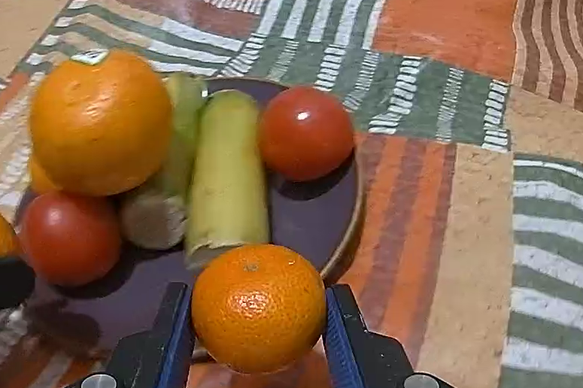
Operator: In this image, is the small orange at (257, 300) narrower than 8 cm?
Robot: Yep
Operator: Can I get the width of the red tomato at (307, 134)? Reply in plain English.
Robot: Around 5 cm across.
Operator: How long would a straight line from the dark round plate at (315, 219) to the small orange at (257, 300) be? Reply in plain English.
Robot: 11 cm
Operator: Which is at a greater distance from the camera, the red tomato at (307, 134) or the small orange at (257, 300)? Reply in plain English.
Robot: The red tomato is deeper.
